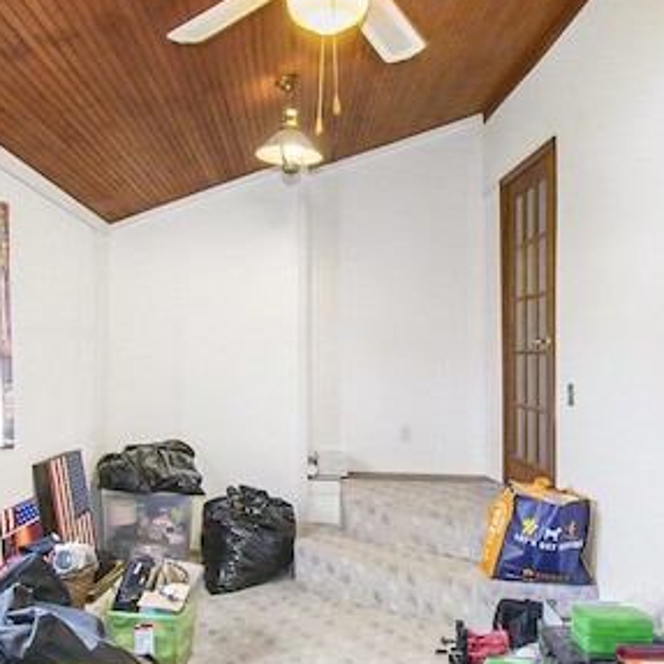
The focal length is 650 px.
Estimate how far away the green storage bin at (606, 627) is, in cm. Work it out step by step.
Opposite edges: (569, 630), (654, 630)
True span ~ 27.1 cm
Span in pixels = 654 - 569 = 85 px
Depth = focal length * true span / span in pixels = 650 * 27.1 / 85 = 207.2 cm
